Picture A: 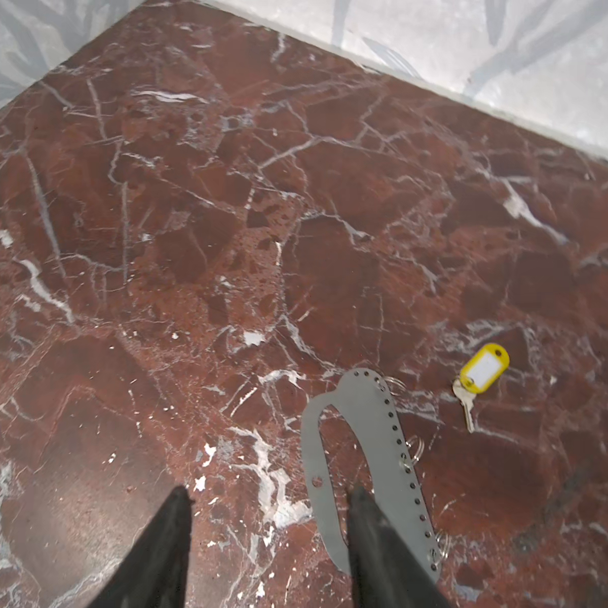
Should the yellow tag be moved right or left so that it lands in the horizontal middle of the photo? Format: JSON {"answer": "left"}
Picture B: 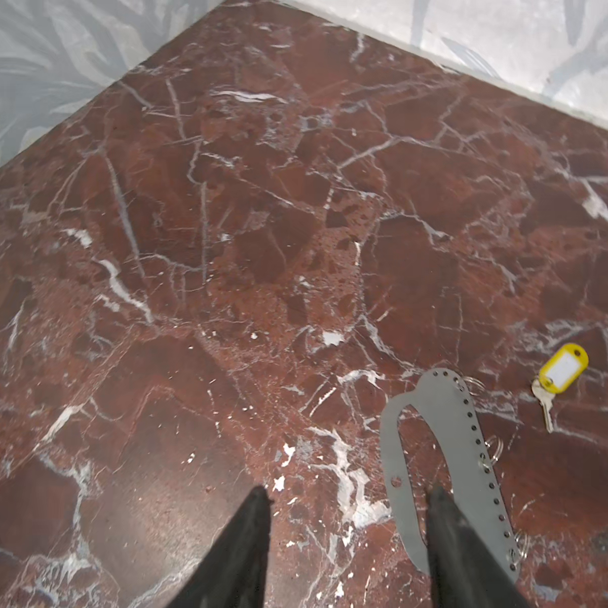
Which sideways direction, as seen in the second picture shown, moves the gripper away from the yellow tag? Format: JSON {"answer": "left"}
